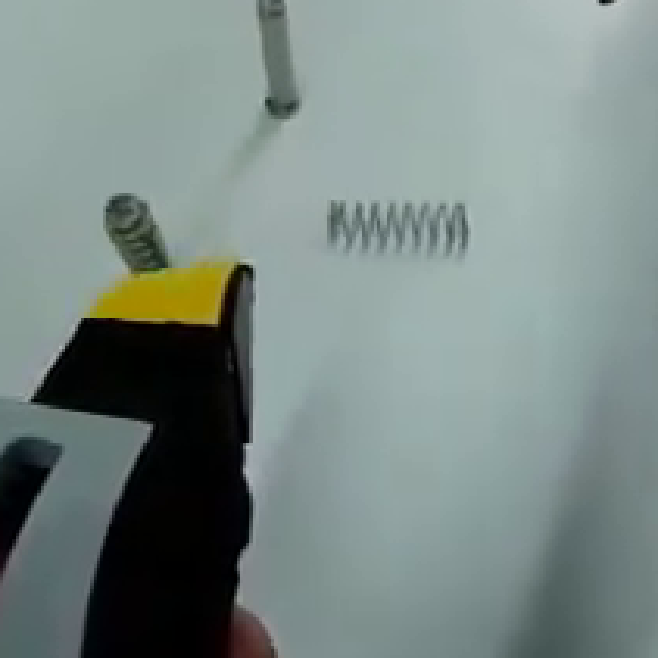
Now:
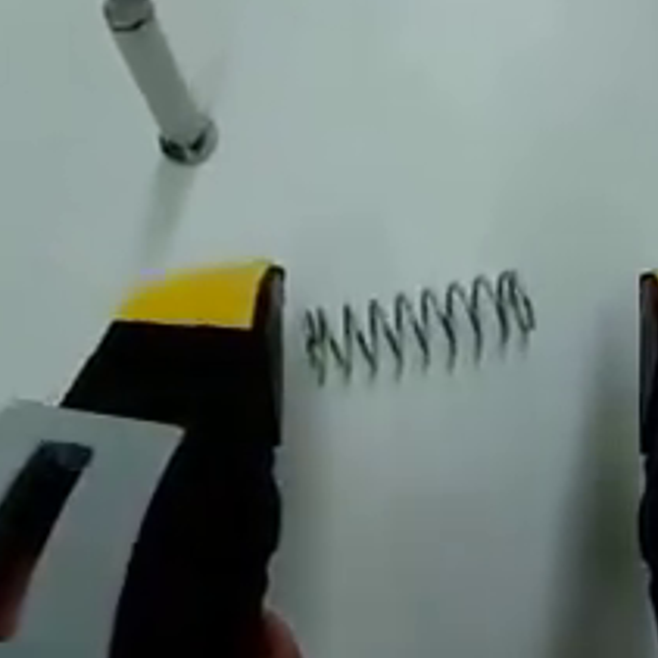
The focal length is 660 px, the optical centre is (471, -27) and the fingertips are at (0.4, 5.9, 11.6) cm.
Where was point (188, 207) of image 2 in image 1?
[269, 150]
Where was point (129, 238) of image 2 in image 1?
[218, 167]
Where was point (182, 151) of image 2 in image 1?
[278, 108]
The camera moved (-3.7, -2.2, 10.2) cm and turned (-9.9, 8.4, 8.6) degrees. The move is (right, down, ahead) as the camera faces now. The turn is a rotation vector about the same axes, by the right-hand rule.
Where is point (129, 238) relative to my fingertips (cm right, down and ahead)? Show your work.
Same point in image 1: (218, 167)
Lens distortion: too large to triangulate
Estimated depth ≈ 14.6 cm
Right of the camera ≈ -9.0 cm
Down from the camera ≈ 6.9 cm
Offset = (right, down, depth) - fingertips = (-9.0, 6.9, 14.6) - (0.4, 5.9, 11.6) = (-9.4, 1.0, 3.0) cm
Between the fingers? no
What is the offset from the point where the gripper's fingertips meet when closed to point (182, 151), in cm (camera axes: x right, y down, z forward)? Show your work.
Same point in image 1: (278, 108)
Lens distortion: large, but it mostly cancels out here
Corrected for the turn = (278, 108) rotated by (9.9, -8.4, -8.6) degrees = (189, 32)
Disparity in y = 32 - 151 = -119 px
Pixels from centre = 32 - (-27) = 59 px
Depth = (focal length · move down - pixels from centre · move ahead) / disparity = (660 · (-2.2) - 59 · 10.2) / (-119) = (-1452 - 601.8) / (-119) = -2053.8 / (-119) = 17.3 cm
Right of the camera ≈ -8.3 cm
Down from the camera ≈ 5.1 cm
Offset = (right, down, depth) - fingertips = (-8.3, 5.1, 17.3) - (0.4, 5.9, 11.6) = (-8.7, -0.8, 5.7) cm
Between the fingers? no
